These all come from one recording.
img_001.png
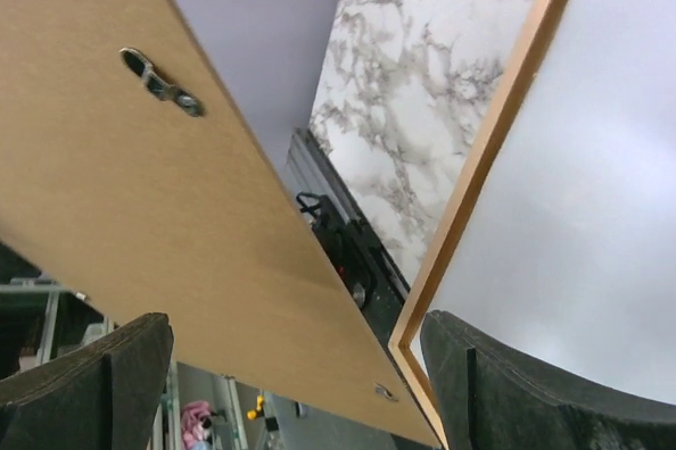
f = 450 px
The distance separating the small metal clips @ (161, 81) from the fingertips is 0.08 meters.
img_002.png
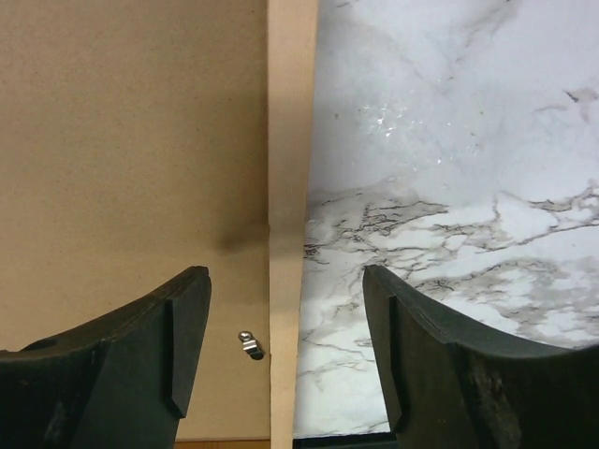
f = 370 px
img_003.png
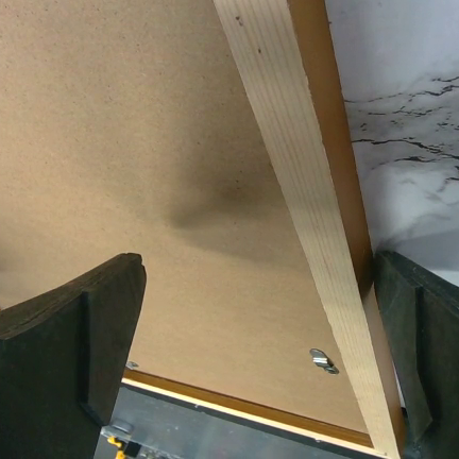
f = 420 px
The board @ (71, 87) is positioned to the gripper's left.
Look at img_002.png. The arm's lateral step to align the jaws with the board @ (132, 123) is 0.06 meters to the left.
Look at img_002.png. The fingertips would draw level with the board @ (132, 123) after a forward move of 0.04 meters.
